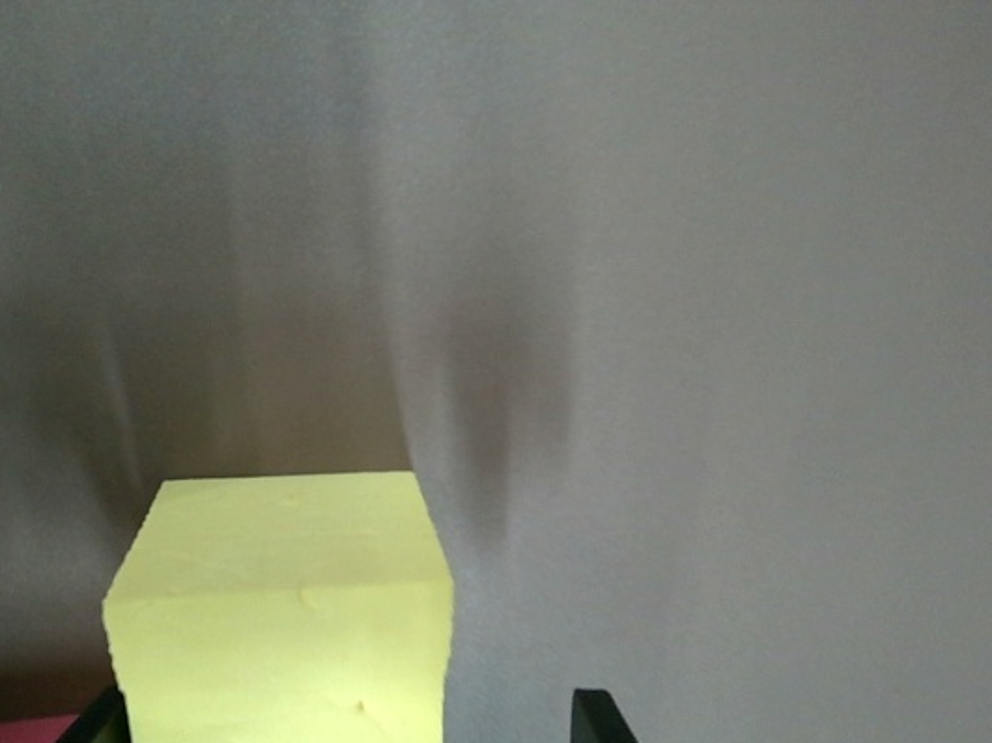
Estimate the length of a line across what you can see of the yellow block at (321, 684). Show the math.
Real span ~ 5.7 cm
Endpoints: (118, 684), (443, 684)
Apparent span = 443 - 118 = 325 px
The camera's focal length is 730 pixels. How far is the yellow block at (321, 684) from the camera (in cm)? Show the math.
Depth = focal length * real span / apparent span = 730 * 5.7 / 325 = 12.8 cm
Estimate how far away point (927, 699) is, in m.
0.23
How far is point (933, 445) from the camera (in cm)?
19.8
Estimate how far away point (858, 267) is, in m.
0.18
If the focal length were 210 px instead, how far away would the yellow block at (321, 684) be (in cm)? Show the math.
Depth = focal length * real span / apparent span = 210 * 5.7 / 325 = 3.7 cm
